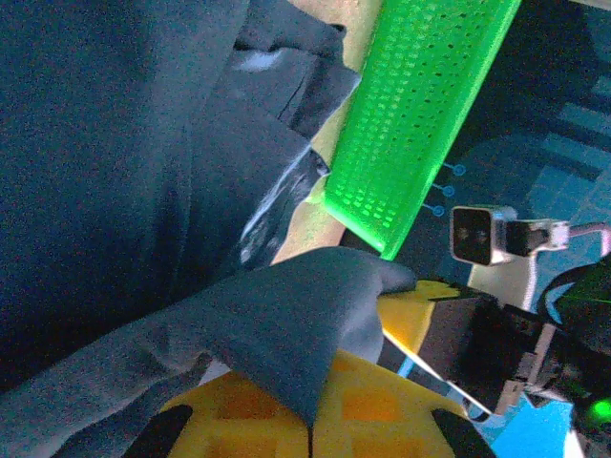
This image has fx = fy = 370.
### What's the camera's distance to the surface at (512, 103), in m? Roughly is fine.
0.53 m.

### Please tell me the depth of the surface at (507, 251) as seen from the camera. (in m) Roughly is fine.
0.26 m.

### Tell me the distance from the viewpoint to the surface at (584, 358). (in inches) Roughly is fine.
11 in.

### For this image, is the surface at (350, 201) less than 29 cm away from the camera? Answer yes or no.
No.

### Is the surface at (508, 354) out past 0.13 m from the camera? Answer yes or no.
Yes.

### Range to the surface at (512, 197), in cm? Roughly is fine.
56 cm.

